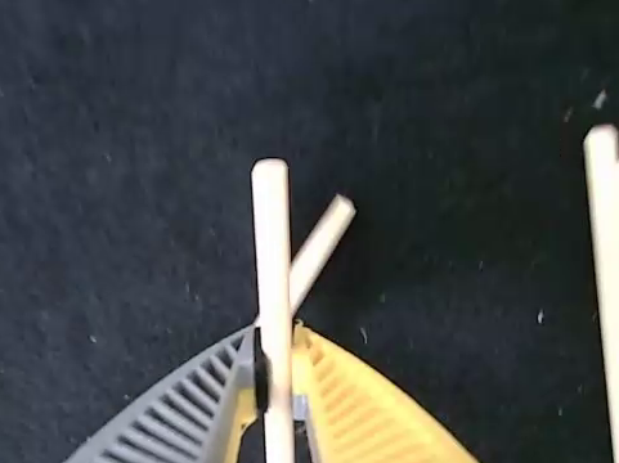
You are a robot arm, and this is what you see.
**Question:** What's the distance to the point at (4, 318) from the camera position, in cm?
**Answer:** 14.0 cm

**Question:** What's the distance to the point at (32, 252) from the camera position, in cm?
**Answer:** 13.5 cm

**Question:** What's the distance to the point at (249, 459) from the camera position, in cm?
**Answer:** 14.8 cm

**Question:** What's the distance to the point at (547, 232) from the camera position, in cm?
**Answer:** 13.2 cm

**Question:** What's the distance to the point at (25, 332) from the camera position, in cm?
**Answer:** 14.0 cm

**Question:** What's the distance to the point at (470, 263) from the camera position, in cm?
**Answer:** 13.4 cm

